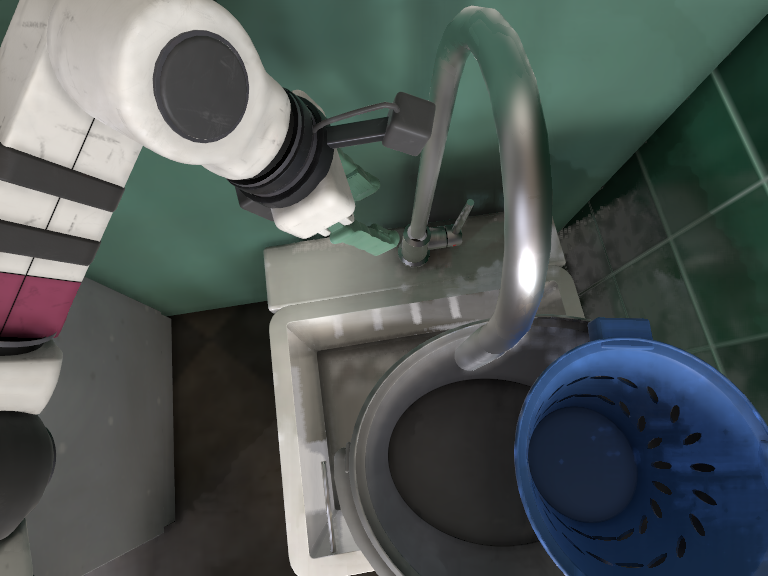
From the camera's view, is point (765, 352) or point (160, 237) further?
point (160, 237)

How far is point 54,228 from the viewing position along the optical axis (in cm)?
21.7

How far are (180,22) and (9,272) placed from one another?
0.151 meters

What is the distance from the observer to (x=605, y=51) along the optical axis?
419 millimetres

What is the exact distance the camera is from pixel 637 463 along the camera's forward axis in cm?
47.3

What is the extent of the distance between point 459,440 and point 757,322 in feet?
1.274

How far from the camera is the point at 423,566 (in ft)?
1.269

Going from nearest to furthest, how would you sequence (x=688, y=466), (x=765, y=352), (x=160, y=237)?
(x=688, y=466) → (x=765, y=352) → (x=160, y=237)

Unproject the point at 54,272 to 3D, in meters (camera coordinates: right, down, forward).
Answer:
(-0.176, -0.008, 0.227)

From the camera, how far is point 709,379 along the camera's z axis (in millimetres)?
380

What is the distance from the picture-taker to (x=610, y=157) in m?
0.623

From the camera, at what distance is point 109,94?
0.522ft

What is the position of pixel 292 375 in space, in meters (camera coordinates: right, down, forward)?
(-0.142, 0.136, 0.660)

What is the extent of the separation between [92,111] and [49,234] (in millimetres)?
74

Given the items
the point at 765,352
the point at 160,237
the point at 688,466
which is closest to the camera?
the point at 688,466

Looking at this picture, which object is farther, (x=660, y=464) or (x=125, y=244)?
(x=125, y=244)

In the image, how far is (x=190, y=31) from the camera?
0.163m

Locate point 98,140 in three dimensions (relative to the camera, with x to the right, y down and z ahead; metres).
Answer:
(-0.144, -0.075, 0.215)

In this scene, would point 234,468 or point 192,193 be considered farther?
point 234,468

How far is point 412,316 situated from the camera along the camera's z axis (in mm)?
779

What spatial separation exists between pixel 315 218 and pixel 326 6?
0.600ft

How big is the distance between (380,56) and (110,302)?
67.3cm

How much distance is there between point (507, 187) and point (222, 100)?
136mm
